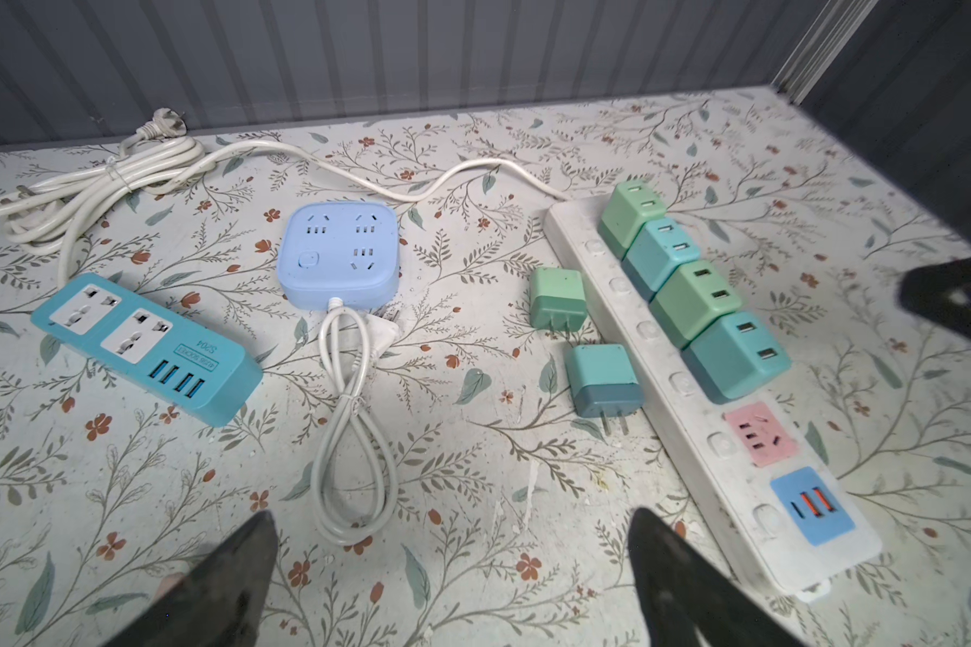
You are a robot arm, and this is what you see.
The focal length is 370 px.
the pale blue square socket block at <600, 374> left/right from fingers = Right: 109mm.
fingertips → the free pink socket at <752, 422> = 251mm.
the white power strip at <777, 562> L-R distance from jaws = Right: 182mm.
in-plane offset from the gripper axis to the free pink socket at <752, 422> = Right: 203mm; down: 77mm.
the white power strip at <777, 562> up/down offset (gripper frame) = Down: 114mm.
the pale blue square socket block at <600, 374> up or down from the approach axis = Down.
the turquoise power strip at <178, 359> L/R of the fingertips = Left.
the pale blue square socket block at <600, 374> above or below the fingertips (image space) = Above.
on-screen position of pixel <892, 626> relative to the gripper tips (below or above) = Below.
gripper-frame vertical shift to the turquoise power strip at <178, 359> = Down: 44mm.
